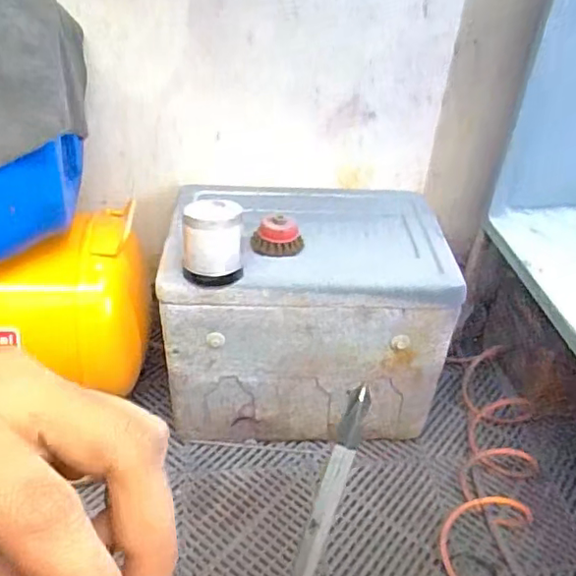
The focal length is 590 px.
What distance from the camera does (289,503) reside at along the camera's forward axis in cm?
90.9

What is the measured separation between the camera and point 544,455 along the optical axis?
3.236 feet

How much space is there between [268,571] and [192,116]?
2.354 ft

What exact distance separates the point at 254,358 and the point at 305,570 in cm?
30.3

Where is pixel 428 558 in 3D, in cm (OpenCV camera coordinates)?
(20.0, 38.7, 84.7)

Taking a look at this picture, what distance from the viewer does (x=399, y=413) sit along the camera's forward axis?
953 mm

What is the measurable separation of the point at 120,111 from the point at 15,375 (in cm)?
89.6

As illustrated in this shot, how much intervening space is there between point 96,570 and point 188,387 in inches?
30.14

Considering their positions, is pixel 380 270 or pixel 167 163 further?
pixel 167 163

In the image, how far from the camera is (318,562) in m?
0.838

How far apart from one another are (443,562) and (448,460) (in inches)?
7.67

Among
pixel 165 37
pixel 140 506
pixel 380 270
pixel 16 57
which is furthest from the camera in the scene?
pixel 165 37

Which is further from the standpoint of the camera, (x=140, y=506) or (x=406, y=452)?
(x=406, y=452)

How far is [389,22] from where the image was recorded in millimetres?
944

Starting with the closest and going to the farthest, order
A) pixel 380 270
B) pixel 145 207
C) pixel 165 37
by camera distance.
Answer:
pixel 380 270
pixel 165 37
pixel 145 207

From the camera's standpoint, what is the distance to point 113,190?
1024mm

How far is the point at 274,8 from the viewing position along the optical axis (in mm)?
910

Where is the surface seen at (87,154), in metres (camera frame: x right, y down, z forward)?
(-0.339, -0.226, 1.003)

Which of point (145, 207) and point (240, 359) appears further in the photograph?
point (145, 207)

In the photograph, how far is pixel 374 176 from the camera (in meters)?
1.110

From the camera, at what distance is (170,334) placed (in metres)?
0.834

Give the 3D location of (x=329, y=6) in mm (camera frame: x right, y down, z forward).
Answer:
(65, -435, 914)

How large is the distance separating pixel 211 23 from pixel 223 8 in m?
0.029
